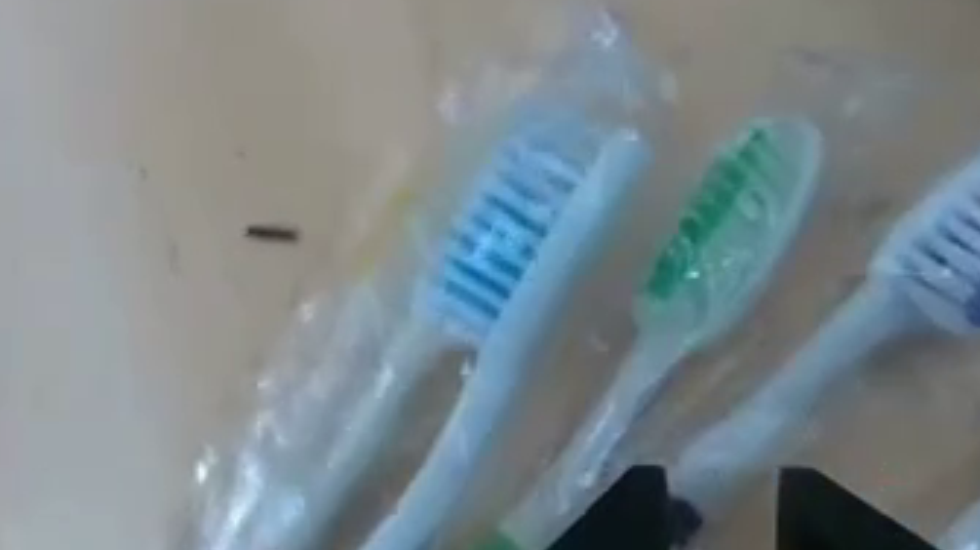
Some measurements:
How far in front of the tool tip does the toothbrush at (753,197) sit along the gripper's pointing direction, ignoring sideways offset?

27 mm

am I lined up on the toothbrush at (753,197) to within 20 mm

Nope

